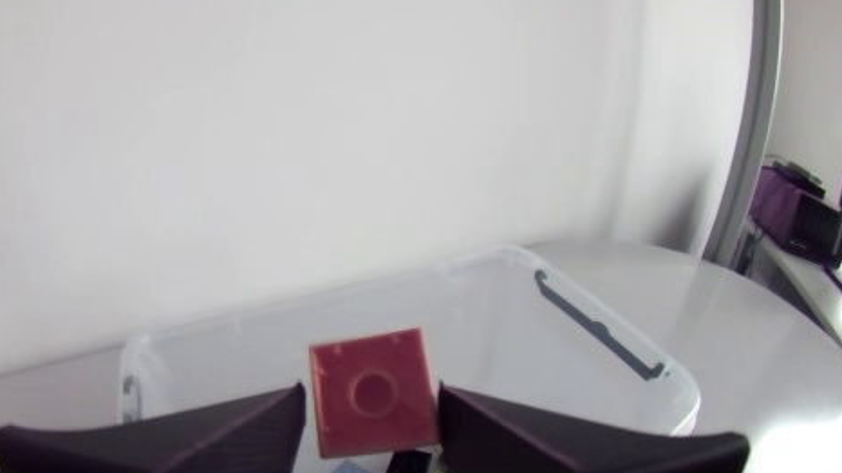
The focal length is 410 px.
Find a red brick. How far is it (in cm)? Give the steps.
Location: (373, 390)
Endpoints: (314, 403), (430, 385)
Apparent span = √((430 - 314)² + (403 - 385)²) = 117 px
Physical span ≈ 3.1 cm
Depth = focal length · physical span / apparent span = 410 · 3.1 / 117 = 10.9 cm
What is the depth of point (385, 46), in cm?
42.1
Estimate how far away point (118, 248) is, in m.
0.41
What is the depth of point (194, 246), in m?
0.45
